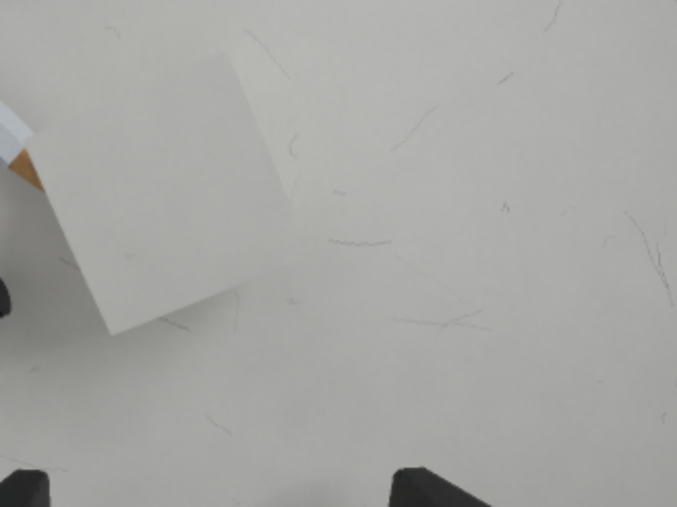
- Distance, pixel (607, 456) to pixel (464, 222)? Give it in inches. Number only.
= 2.7
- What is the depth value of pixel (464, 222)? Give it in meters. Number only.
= 0.135
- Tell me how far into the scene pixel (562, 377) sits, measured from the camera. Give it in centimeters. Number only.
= 14.7
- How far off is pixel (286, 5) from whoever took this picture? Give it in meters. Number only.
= 0.121
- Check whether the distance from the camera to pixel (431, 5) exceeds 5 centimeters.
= yes
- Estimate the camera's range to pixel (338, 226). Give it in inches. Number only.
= 5.1
